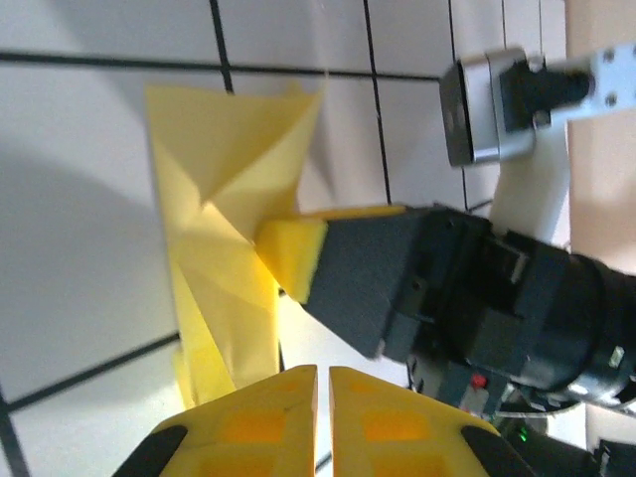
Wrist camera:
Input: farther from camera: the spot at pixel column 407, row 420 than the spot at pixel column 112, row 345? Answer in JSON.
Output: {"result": false}
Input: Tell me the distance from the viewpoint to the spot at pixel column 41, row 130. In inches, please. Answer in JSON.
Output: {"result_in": 4.7}
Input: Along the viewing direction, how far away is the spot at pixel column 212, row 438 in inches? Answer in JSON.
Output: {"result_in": 2.4}
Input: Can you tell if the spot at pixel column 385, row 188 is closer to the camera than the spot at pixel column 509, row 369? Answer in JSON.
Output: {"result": false}
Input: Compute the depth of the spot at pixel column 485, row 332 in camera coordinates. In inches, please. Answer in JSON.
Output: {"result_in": 4.8}
